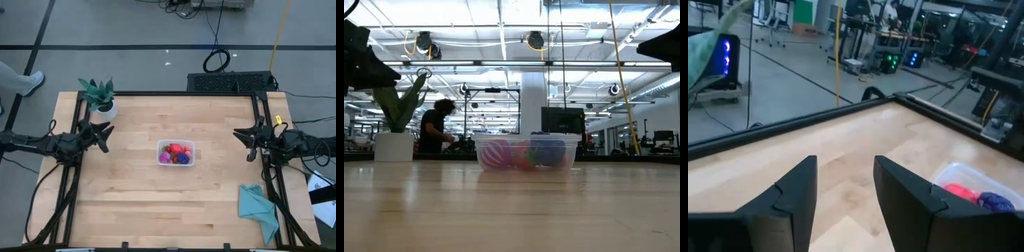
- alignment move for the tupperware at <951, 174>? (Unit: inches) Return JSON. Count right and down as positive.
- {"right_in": 8, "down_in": 6}
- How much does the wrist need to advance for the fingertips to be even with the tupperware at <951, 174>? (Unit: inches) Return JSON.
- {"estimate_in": 10}
